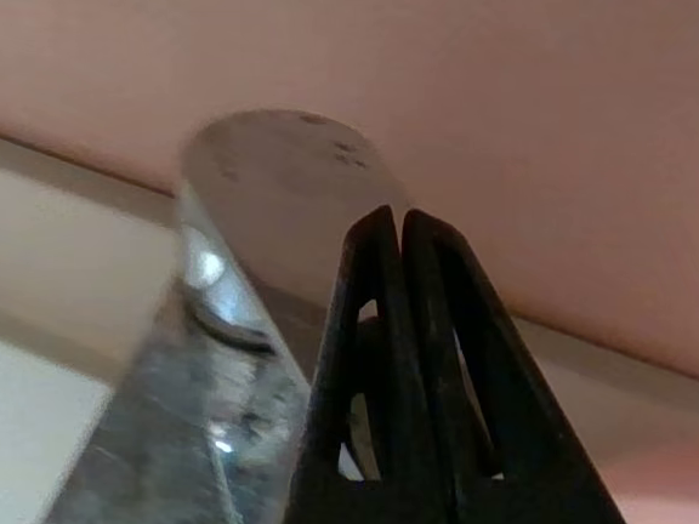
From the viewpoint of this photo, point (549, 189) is 20.3 centimeters away.
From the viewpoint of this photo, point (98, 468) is 15.8 centimeters away.
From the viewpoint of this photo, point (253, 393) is 17.2 centimeters away.
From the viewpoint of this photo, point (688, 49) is 16.1 centimeters away.
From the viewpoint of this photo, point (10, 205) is 25.8 centimeters away.
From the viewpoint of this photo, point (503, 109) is 18.8 centimeters away.
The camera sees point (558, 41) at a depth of 17.0 centimeters.
